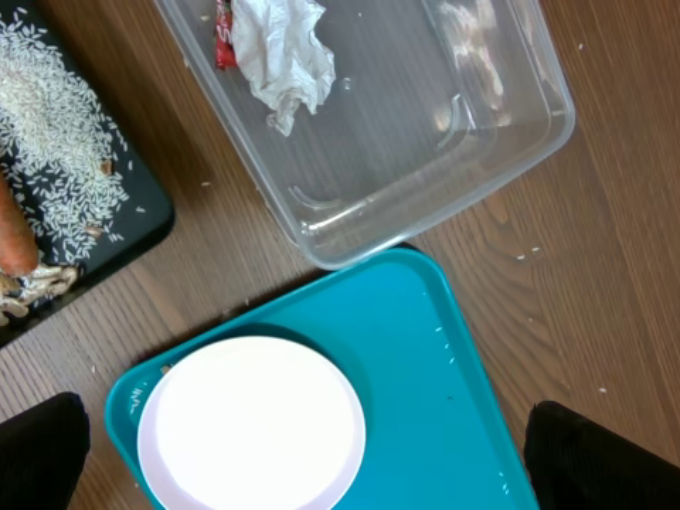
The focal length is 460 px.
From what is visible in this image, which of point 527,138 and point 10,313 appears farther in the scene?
point 527,138

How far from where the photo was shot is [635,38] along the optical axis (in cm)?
39.6

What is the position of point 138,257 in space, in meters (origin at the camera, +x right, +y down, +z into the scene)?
(-0.156, 0.002, 0.344)

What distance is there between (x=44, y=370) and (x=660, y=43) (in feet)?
1.879

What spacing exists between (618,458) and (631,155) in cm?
41.9

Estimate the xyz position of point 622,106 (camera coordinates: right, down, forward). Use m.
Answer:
(0.240, -0.126, 0.405)

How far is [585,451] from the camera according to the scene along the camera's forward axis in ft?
0.259

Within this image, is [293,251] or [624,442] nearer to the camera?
[624,442]

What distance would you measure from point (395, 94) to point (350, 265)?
0.139 m

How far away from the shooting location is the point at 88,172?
1.053 feet

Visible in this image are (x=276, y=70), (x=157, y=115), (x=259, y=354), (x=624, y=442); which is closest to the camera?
(x=624, y=442)

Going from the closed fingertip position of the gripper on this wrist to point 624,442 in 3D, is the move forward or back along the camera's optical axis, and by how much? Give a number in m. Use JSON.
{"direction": "back", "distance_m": 0.019}

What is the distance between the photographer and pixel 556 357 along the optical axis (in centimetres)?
43.9

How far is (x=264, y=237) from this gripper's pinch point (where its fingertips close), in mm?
278

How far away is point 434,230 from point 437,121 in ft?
0.290

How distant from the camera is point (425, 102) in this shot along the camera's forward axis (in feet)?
1.211

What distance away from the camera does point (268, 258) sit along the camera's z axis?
0.367 m

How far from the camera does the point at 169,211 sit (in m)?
0.340

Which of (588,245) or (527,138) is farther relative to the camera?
(588,245)

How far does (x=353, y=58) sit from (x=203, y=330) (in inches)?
9.59

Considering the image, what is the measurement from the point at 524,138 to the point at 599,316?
0.185 m

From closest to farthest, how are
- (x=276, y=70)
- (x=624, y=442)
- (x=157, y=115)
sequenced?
(x=624, y=442), (x=276, y=70), (x=157, y=115)

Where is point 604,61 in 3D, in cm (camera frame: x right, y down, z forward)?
(21.9, -16.1, 39.4)

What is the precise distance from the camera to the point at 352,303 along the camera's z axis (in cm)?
38.7

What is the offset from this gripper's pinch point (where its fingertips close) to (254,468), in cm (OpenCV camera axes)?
(-6.6, 14.7, 29.0)

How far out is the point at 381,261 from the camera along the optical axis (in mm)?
385

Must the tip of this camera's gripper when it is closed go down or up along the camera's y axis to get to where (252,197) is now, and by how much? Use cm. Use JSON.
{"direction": "up", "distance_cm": 7.9}
